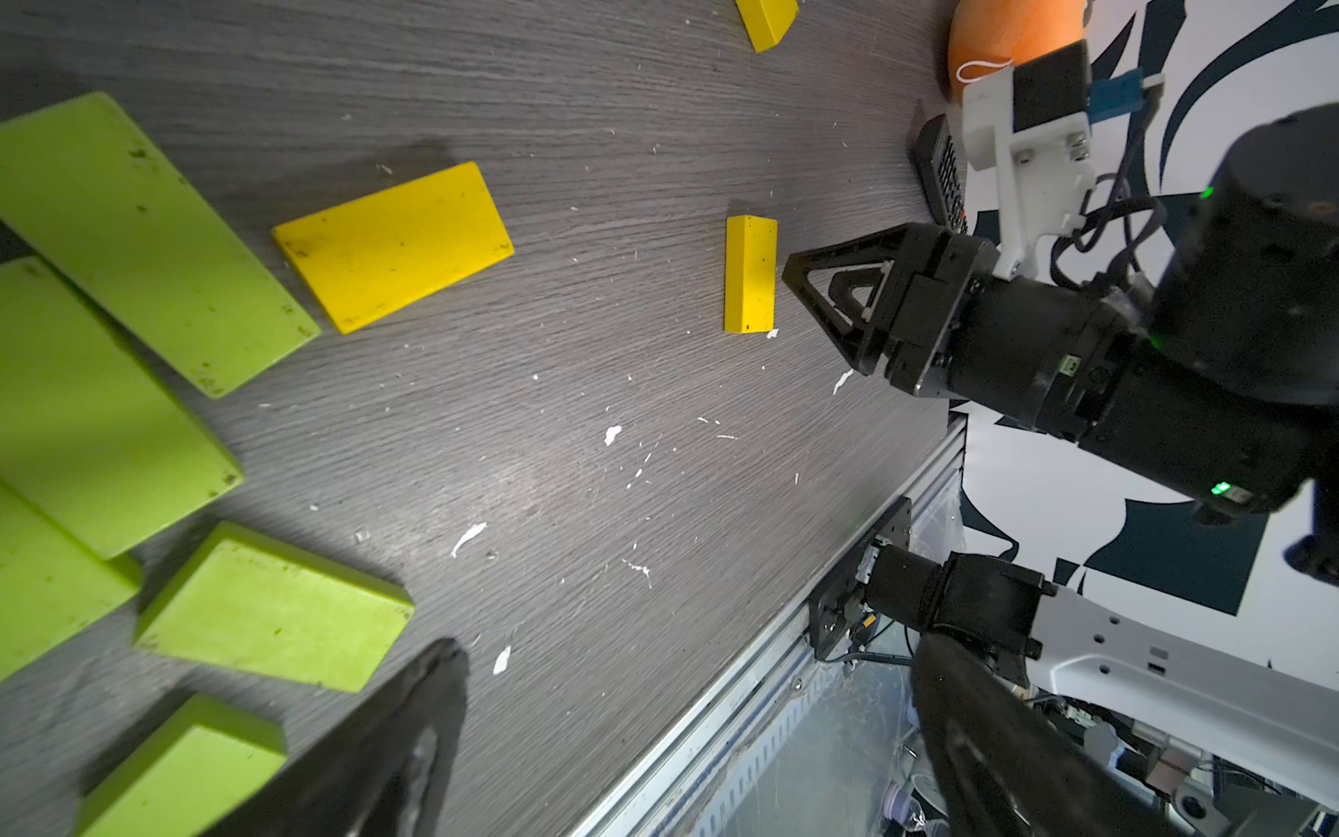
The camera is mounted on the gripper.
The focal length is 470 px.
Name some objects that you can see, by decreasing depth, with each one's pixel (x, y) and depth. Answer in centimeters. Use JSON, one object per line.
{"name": "yellow block", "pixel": [366, 259], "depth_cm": 13.8}
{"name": "green block", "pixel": [247, 600], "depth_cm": 13.2}
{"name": "green block", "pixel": [211, 755], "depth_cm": 13.1}

